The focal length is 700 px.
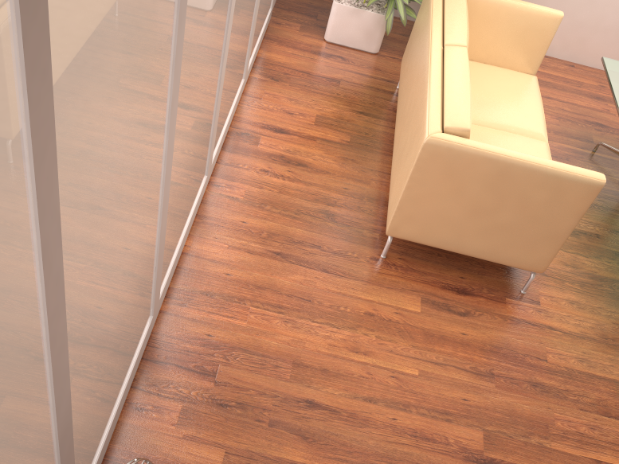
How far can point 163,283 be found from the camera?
3.17 meters

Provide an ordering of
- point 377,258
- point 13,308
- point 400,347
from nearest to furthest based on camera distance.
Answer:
point 13,308, point 400,347, point 377,258

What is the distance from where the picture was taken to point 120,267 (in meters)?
2.14

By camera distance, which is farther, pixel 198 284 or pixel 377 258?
pixel 377 258

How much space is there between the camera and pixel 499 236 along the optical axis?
3.60 metres

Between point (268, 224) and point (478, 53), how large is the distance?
1975 millimetres

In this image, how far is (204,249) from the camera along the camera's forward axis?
3.57 metres

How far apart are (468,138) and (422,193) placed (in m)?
0.34

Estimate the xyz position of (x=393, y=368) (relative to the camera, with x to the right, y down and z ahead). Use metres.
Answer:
(0.39, 0.64, 3.28)

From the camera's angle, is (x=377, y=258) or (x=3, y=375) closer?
(x=3, y=375)

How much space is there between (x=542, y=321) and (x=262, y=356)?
1.53m

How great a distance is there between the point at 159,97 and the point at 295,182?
202cm

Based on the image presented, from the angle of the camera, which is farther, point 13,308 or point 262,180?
point 262,180

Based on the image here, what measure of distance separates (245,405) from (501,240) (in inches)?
61.6

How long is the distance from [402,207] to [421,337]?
0.65 m

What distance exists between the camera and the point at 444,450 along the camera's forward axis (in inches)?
119

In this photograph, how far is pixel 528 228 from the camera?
3.54 meters

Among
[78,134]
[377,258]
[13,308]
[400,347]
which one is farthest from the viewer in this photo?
[377,258]

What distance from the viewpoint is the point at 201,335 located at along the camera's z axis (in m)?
3.17

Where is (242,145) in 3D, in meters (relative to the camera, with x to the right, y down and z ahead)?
(-0.40, -0.52, 4.26)

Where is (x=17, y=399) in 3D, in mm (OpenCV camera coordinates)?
(-610, 350, 1417)

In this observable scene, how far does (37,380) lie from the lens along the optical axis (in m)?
1.53

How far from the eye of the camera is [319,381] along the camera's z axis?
313cm
